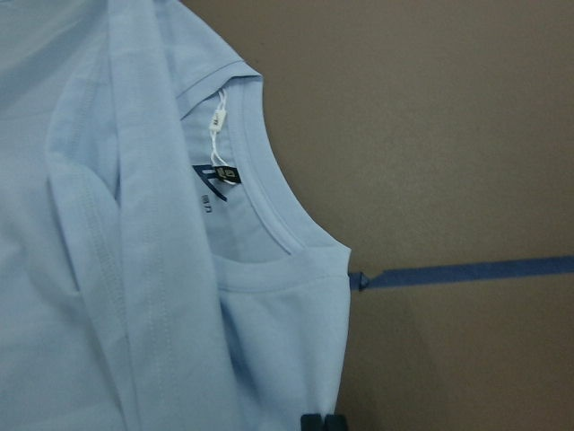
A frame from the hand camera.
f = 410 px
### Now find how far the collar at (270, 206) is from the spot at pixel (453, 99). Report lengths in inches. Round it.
about 6 inches

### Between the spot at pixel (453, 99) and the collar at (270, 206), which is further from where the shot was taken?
the spot at pixel (453, 99)

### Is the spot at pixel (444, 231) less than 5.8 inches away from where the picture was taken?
no

